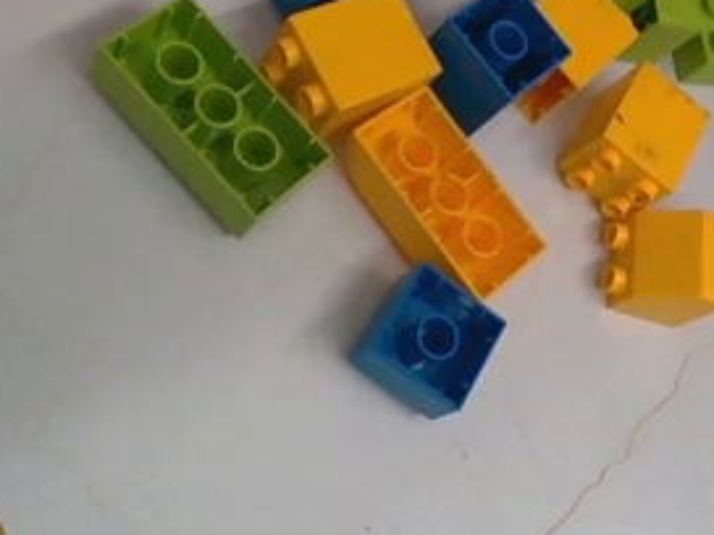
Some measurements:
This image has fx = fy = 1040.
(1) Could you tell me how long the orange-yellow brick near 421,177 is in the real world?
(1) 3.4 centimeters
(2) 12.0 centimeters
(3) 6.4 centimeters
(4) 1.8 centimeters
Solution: 3
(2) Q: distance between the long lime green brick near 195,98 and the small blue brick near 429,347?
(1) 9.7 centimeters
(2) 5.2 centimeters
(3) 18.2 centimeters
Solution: 1
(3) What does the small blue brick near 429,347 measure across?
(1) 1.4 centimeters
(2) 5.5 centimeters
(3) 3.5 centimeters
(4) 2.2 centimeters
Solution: 3
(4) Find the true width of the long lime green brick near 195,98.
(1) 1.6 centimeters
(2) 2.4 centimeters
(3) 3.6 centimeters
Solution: 3
